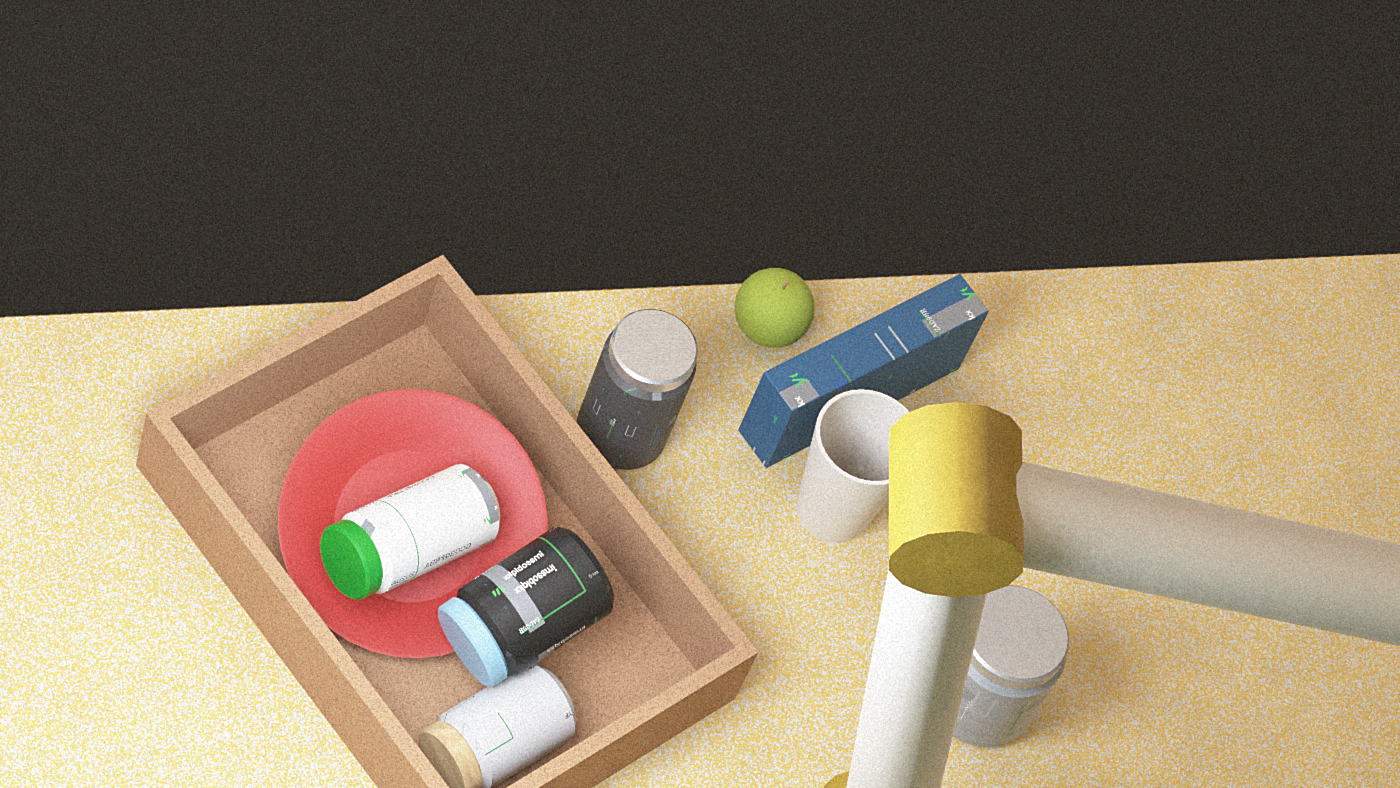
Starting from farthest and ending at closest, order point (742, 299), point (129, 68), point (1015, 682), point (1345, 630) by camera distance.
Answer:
point (129, 68) → point (742, 299) → point (1015, 682) → point (1345, 630)

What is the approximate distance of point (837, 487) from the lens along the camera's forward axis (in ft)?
9.79

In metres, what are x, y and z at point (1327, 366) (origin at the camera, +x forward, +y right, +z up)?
(3.240, 0.490, 0.021)

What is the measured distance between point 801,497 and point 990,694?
0.729ft

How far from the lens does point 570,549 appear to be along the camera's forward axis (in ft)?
9.41

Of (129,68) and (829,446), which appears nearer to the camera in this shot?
(829,446)

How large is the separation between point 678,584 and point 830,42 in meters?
1.26

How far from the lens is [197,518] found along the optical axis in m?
2.92

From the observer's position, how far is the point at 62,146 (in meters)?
3.84

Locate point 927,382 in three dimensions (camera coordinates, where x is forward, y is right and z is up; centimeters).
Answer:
(314.4, 17.2, 0.9)

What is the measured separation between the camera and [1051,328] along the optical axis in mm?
3202

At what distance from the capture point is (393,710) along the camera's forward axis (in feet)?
9.55

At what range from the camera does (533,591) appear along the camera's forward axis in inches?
112.40

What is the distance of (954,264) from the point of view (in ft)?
13.10

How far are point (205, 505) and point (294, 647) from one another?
0.386ft

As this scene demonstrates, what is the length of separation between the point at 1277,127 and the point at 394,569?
157.4 cm

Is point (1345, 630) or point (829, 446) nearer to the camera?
point (1345, 630)
